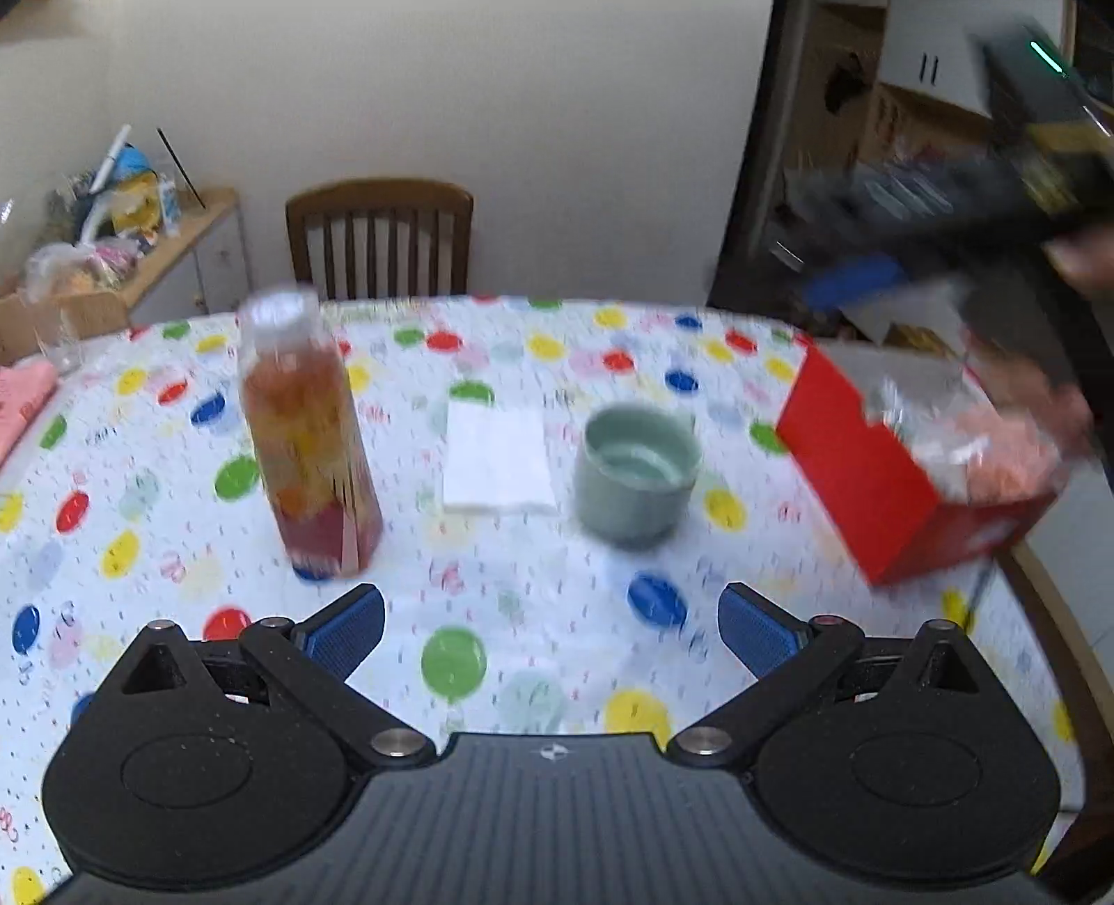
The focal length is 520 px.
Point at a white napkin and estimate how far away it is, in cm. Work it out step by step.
Pixel: (498, 460)
Endpoints: (444, 453), (547, 456)
Apparent span = √((547 - 444)² + (456 - 453)²) = 103 px
Actual span ≈ 8.3 cm
Distance from the camera = focal length × actual span / apparent span = 520 × 8.3 / 103 = 41.9 cm
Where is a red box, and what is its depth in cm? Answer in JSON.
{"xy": [864, 467], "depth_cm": 36.2}
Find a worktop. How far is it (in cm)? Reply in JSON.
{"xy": [530, 627], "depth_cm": 30.9}
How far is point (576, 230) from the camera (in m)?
1.199
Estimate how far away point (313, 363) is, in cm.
23.3
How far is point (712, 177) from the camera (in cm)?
115.6
